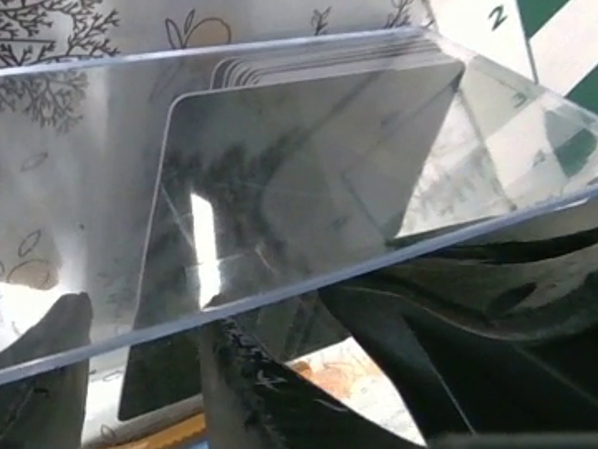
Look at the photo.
Find which of point (282, 259) and point (414, 136) lies farther from the camera. Reply in plain English. -> Point (414, 136) is more distant.
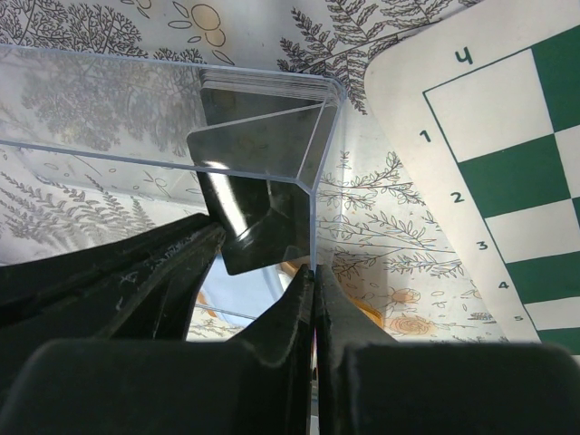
Find which of point (336, 217) and point (268, 280) lies farther from the camera. Reply in plain English. -> Point (268, 280) is more distant.
